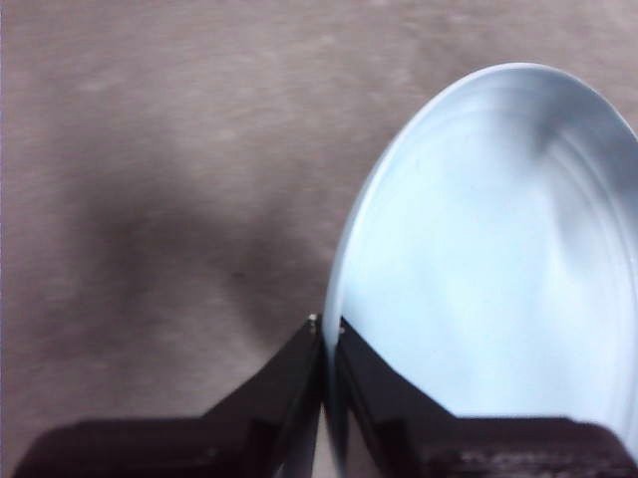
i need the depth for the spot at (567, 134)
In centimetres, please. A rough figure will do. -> 21 centimeters
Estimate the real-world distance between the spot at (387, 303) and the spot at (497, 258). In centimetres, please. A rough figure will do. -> 6 centimeters
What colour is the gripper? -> Black.
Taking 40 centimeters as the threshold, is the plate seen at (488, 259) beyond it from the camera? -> no
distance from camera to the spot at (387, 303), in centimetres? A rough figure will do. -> 16 centimeters
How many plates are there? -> There is one plate.
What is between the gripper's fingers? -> The rim of the plate is between the gripper's fingers.
